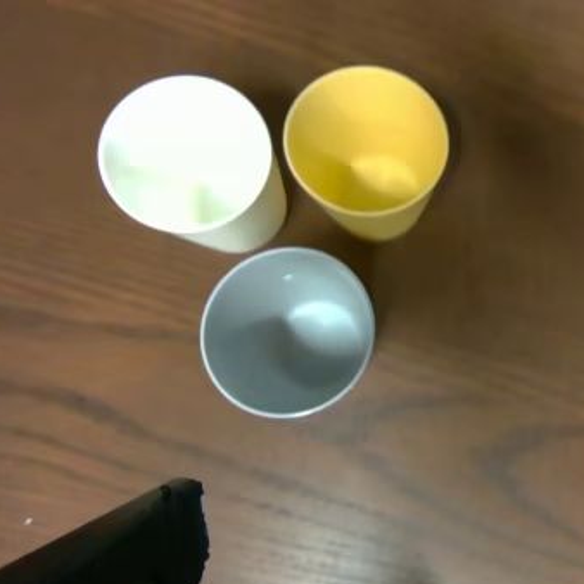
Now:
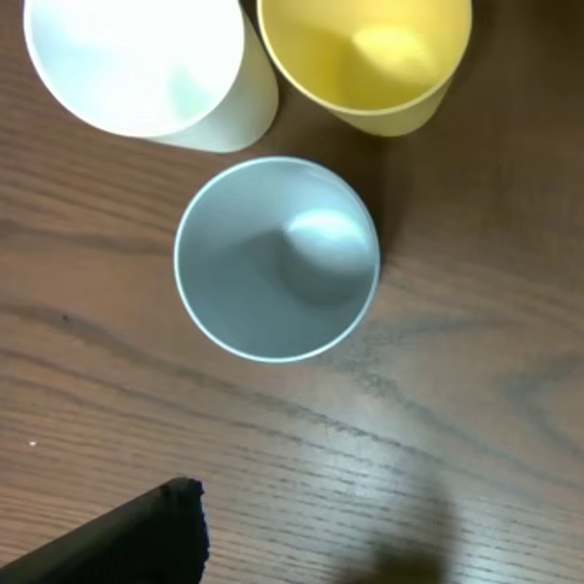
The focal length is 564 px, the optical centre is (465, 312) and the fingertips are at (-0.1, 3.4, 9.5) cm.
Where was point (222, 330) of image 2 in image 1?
[235, 392]
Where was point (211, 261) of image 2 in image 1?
[229, 336]
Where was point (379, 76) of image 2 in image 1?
[372, 190]
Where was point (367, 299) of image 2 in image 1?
[358, 372]
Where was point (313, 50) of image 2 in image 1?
[321, 168]
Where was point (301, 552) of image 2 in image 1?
out of view
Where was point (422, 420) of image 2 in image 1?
[405, 492]
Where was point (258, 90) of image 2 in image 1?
[272, 202]
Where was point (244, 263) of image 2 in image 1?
[252, 344]
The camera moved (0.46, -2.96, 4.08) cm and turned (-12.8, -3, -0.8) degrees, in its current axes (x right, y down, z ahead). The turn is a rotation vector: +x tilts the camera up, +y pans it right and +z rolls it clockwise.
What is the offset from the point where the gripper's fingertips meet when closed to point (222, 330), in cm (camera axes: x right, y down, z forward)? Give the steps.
Same point in image 1: (235, 392)
Lens distortion: small
Without the rotation = (235, 392) rotated by (12.8, 3, 0.8) degrees = (270, 262)
Shift in y = 262 - 330 = -68 px
Pixels from centre = 262 - 312 = -50 px
Depth = (focal length · move down - pixels from centre · move ahead) / shift = (564 · (-2.96) - (-50) · 4.08) / (-68) = (-1669.44 - (-204)) / (-68) = -1465.44 / (-68) = 21.6 cm
Right of the camera = (x - centre x) · depth / focal length = (222 - 465) · 21.6 / 564 = -9.3 cm
Down from the camera = (y - centre y) · depth / focal length = (330 - 312) · 21.6 / 564 = 0.7 cm
From the fingertips = (right, down, depth) - fingertips = (-9.3, 0.7, 21.6) - (-0.1, 3.4, 9.5) = (-9.2, -2.7, 12.1) cm
If I closed now, would that point be between the fingertips? no
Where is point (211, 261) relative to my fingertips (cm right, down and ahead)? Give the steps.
Same point in image 1: (229, 336)
Lens distortion: small
Without the rotation = (229, 336) rotated by (12.8, 3, 0.8) degrees = (260, 207)
Shift in y = 207 - 261 = -54 px
Pixels from centre = 207 - 312 = -105 px
Depth = (focal length · move down - pixels from centre · move ahead) / shift = (564 · (-2.96) - (-105) · 4.08) / (-54) = (-1669.44 - (-428.4)) / (-54) = -1241.04 / (-54) = 23.0 cm
Right of the camera = (x - centre x) · depth / focal length = (211 - 465) · 23.0 / 564 = -10.4 cm
Down from the camera = (y - centre y) · depth / focal length = (261 - 312) · 23.0 / 564 = -2.1 cm
From the fingertips = (right, down, depth) - fingertips = (-10.4, -2.1, 23.0) - (-0.1, 3.4, 9.5) = (-10.3, -5.5, 13.5) cm
If I closed now, would that point be between the fingertips? no
